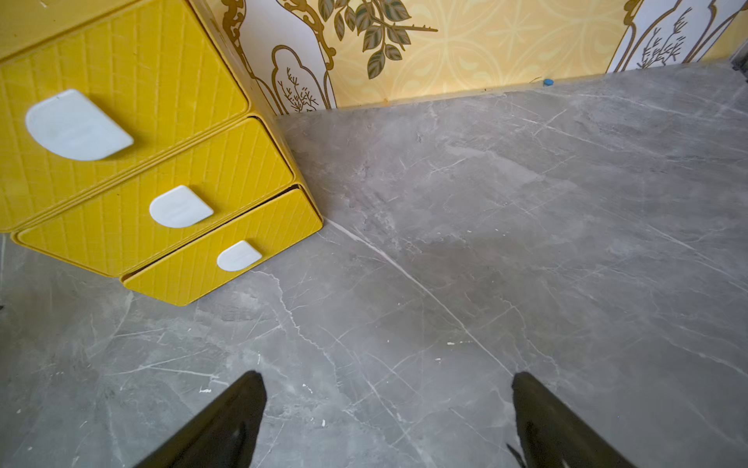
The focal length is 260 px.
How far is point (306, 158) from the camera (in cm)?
39.0
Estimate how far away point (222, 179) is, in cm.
22.2
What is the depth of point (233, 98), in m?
0.19
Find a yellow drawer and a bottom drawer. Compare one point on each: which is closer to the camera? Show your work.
Yellow drawer: at (107, 236), depth: about 20.9 cm
Bottom drawer: at (185, 275), depth: about 27.2 cm
Compare the depths: 20.9 < 27.2
Closer: yellow drawer
